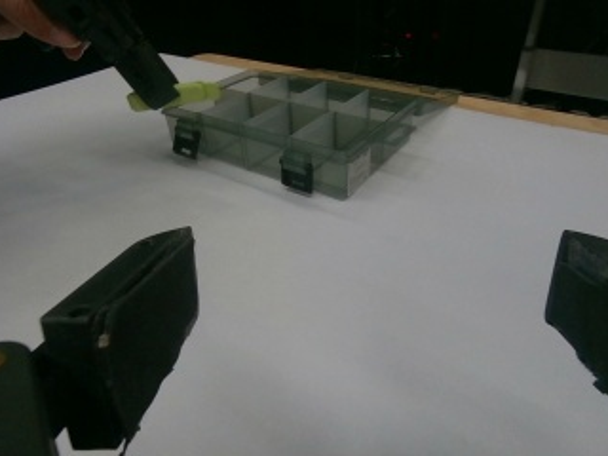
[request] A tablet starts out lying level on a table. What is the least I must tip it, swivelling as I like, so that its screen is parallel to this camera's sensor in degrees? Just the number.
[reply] 53
